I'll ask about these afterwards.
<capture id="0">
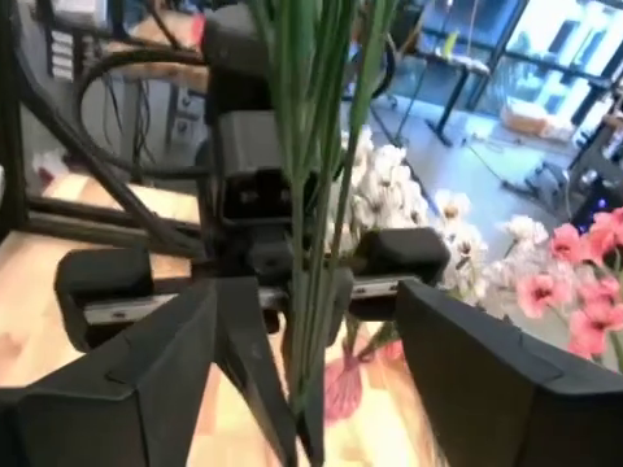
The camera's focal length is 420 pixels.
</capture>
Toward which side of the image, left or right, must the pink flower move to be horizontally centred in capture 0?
Left.

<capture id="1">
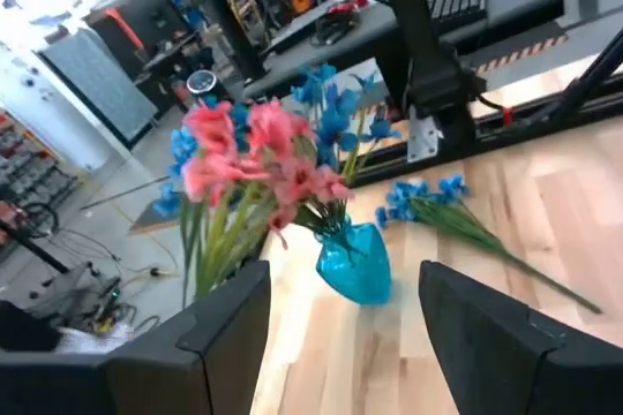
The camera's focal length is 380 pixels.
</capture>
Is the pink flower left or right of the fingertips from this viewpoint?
Left.

